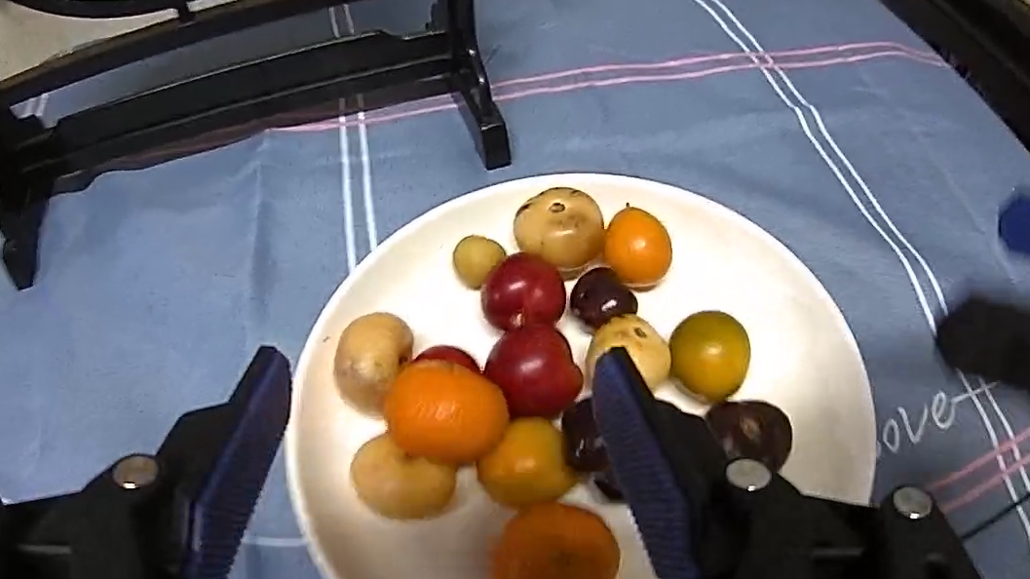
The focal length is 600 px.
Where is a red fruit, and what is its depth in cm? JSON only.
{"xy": [523, 292], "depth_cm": 26.1}
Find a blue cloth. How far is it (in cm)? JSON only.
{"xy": [744, 77], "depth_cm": 39.1}
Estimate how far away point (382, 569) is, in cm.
20.1
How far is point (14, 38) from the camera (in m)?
0.947
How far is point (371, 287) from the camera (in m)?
0.284
